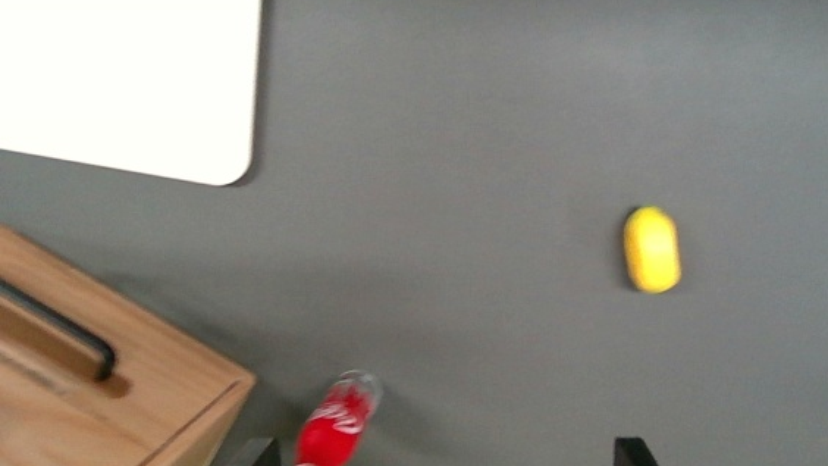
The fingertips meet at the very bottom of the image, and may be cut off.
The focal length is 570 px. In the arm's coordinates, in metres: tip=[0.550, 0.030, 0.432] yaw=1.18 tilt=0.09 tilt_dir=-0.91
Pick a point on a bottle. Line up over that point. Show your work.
Bottle: pixel (331, 434)
Spot straight below the gripper: (488, 217)
Offset right in the picture ≈ -0.144 m
Offset up in the picture ≈ -0.185 m
Picture right, in the arm's axes = (cos(yaw), sin(yaw)) = (cos(1.18), sin(1.18)) = (0.381, 0.925)
Picture up, in the arm's axes = (-sin(yaw), cos(yaw)) = (-0.925, 0.381)
Move = offset right * picture right + offset up * picture up = -0.144 * (0.381, 0.925) + (-0.185) * (-0.925, 0.381) = (0.116, -0.204) m
New position = tip + move = (0.550, 0.030) + (0.116, -0.204) = (0.666, -0.174) m
Length of the move = sqrt(0.116^2 + (-0.204)^2) = 0.235 m
Already lined up (within 0.02 m)? 0.235 >= 0.02, so no
